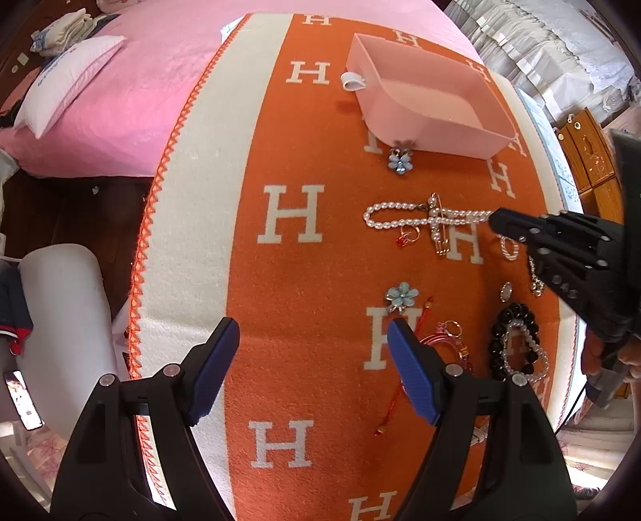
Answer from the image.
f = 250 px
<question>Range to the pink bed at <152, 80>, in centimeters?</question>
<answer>About 35.7 centimeters from the camera.</answer>
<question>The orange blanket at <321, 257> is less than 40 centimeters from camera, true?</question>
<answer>Yes.</answer>
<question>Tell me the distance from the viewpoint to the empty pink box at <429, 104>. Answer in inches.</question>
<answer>8.8 inches.</answer>
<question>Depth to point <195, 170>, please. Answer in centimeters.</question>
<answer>It's 17.5 centimeters away.</answer>
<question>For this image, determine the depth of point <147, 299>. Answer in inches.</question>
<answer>Roughly 5.8 inches.</answer>
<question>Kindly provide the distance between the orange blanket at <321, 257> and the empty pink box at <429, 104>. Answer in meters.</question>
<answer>I'd say 0.220 meters.</answer>
